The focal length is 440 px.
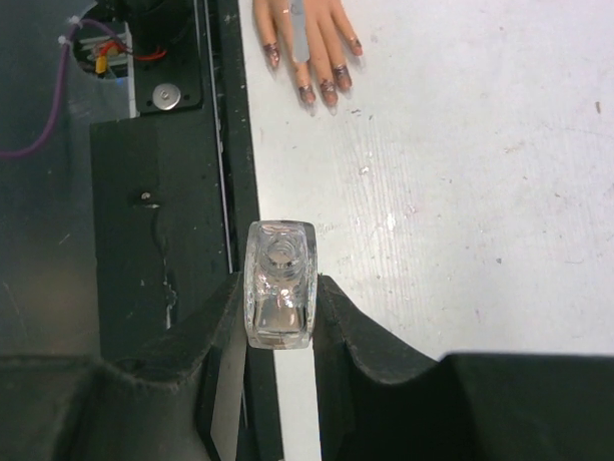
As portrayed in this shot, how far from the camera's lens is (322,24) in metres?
0.430

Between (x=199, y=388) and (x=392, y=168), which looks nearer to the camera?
(x=199, y=388)

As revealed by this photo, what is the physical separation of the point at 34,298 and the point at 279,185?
0.894 feet

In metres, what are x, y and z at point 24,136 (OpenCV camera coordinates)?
(-0.304, -0.101, 0.450)

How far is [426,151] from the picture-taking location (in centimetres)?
43.6

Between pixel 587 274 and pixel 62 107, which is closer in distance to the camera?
pixel 587 274

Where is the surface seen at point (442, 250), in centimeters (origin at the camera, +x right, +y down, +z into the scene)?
(12.9, 1.9, 42.1)

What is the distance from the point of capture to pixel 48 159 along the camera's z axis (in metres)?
0.446

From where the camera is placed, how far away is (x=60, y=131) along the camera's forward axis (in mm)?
450

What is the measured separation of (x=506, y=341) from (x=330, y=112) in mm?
277

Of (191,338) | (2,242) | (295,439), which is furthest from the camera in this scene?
(2,242)

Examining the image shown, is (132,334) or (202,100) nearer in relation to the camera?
(132,334)

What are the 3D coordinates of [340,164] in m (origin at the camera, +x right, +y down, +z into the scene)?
(0.032, -0.066, 0.437)

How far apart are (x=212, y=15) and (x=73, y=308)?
341mm

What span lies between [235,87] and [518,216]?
0.312 metres

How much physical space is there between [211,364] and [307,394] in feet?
1.164

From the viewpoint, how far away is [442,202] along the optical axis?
16.85 inches

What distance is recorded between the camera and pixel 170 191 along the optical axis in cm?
43.4

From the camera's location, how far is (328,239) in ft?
1.397

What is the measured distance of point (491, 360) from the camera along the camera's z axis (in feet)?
0.111

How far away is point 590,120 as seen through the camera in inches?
17.22

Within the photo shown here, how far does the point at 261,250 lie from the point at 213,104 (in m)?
0.364

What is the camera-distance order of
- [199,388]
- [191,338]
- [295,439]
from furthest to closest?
[295,439], [191,338], [199,388]
